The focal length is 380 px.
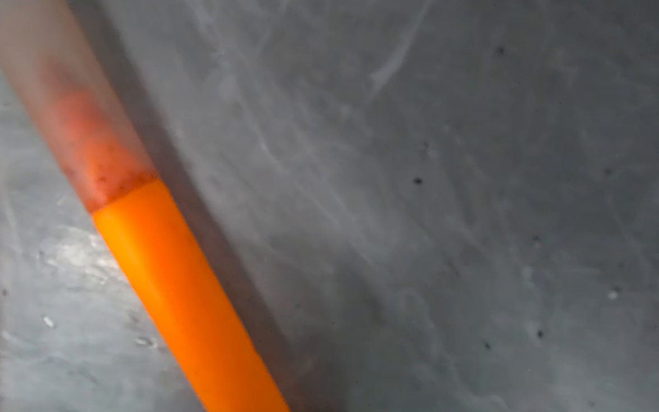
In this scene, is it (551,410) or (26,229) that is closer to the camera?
(26,229)

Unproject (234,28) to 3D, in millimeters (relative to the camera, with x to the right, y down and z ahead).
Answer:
(-19, -32, 73)

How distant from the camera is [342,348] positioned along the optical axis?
0.291ft

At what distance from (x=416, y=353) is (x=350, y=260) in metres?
0.027

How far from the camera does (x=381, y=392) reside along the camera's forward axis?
9.2 centimetres

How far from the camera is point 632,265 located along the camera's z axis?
0.307ft

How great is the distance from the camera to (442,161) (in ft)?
0.275

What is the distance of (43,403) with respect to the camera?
0.268ft

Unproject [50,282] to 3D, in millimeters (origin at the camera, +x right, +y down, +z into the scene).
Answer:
(-63, 16, 77)

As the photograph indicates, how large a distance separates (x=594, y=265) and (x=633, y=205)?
1.4 centimetres

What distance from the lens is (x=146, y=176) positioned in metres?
0.073

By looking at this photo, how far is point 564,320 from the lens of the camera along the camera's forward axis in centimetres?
9.4

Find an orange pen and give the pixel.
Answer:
(212, 346)

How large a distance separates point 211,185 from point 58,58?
1.42 inches

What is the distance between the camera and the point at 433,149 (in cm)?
8.3

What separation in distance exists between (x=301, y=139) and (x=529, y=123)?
46mm
